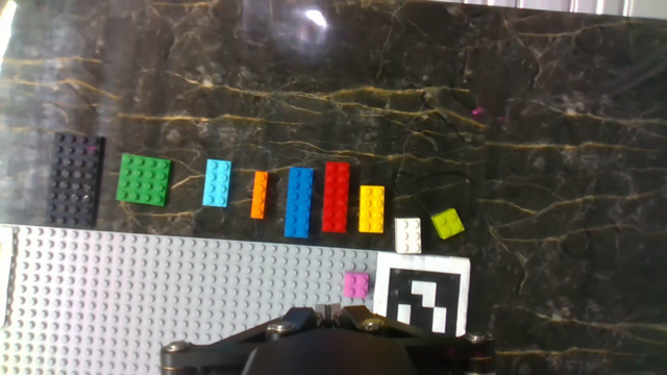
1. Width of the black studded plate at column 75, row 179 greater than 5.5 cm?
No.
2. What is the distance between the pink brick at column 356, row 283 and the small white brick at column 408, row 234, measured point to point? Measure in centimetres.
4.9 cm.
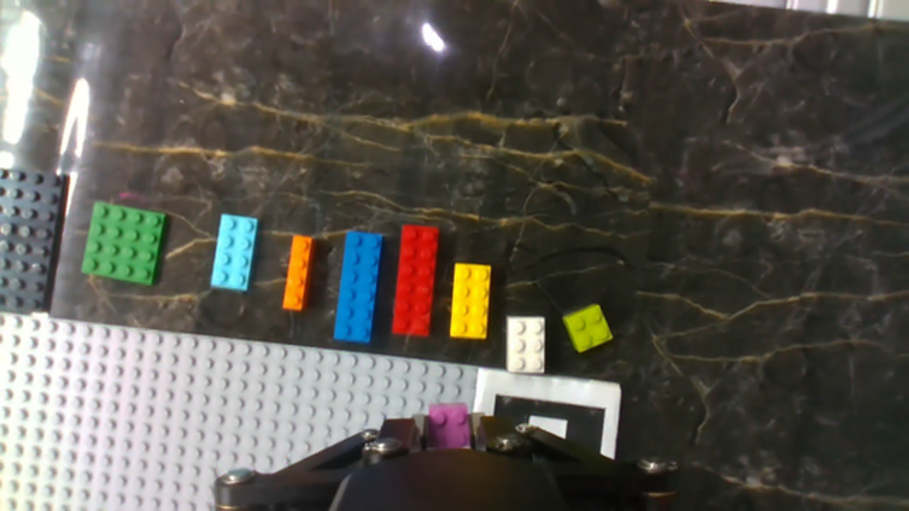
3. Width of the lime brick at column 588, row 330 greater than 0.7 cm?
Yes.
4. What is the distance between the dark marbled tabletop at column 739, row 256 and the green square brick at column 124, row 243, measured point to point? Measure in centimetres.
28.0 cm.
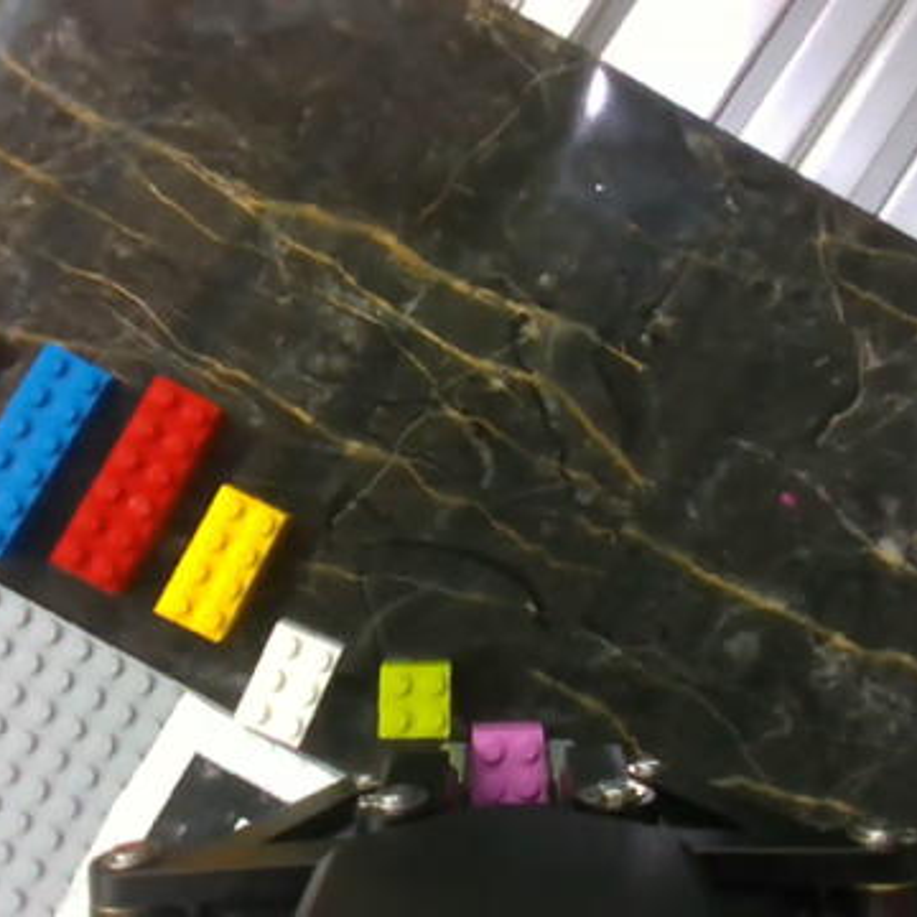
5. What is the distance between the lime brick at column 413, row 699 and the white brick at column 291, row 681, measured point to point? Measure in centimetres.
2.8 cm.
